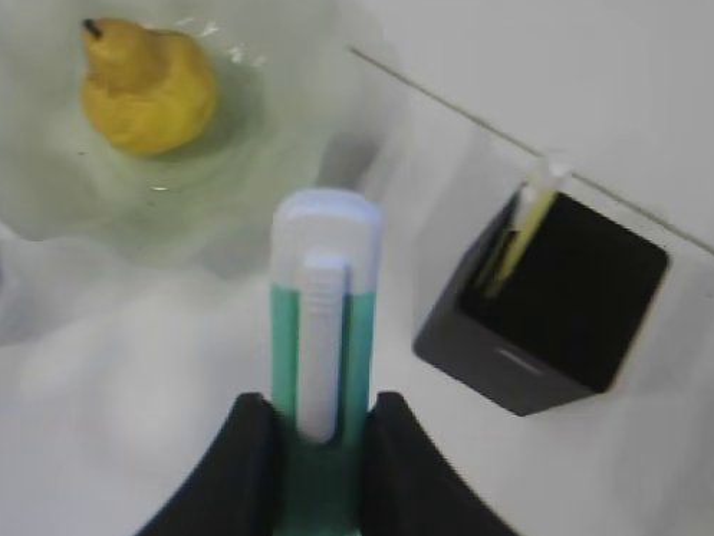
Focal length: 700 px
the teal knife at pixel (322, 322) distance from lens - 0.103 m
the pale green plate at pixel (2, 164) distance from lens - 0.371 m
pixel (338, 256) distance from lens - 0.101 m
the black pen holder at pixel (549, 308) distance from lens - 0.328 m
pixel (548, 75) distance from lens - 0.466 m
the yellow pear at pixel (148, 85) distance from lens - 0.365 m
